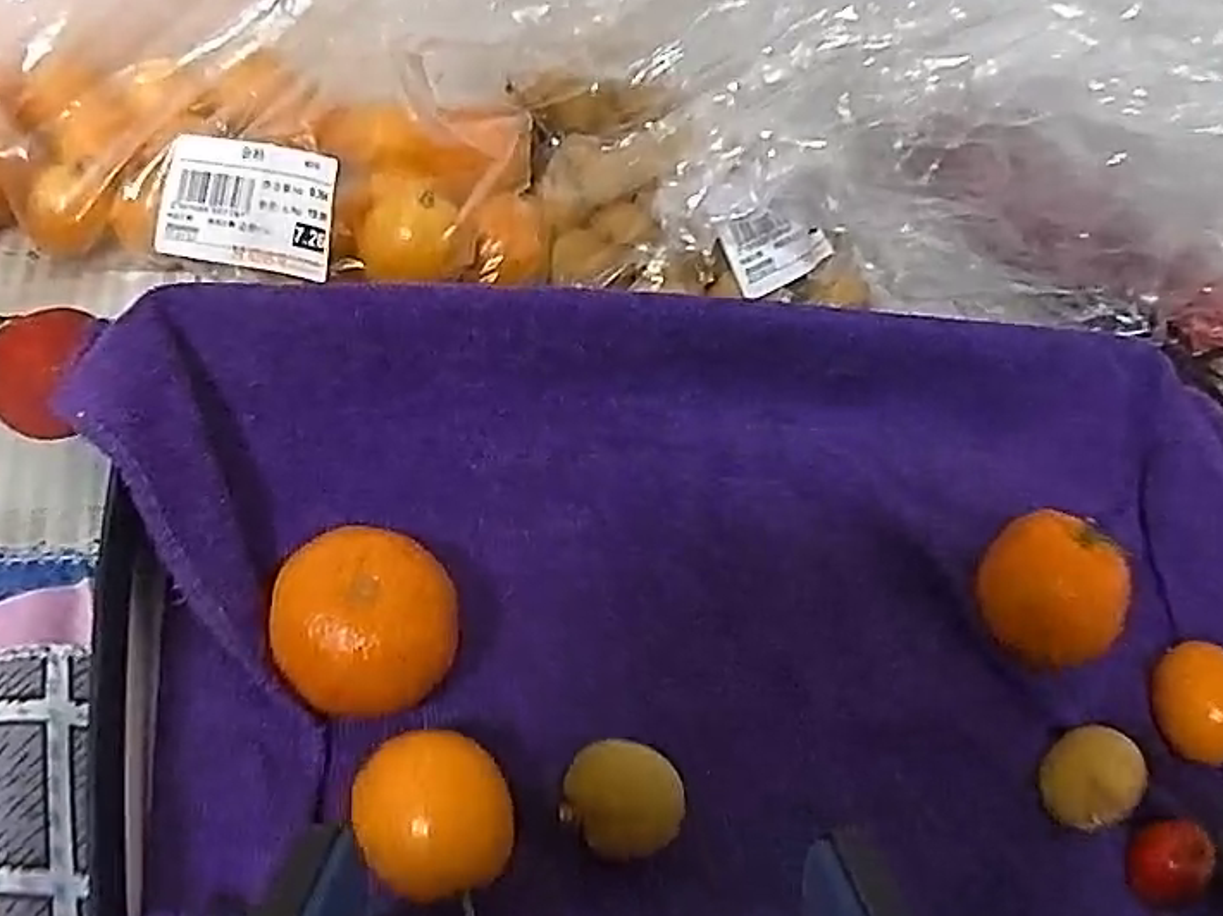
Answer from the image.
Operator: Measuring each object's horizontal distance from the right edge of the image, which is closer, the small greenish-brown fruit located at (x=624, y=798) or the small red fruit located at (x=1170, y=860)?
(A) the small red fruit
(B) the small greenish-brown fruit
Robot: A
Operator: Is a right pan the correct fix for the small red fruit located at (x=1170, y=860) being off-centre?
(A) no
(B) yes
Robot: B
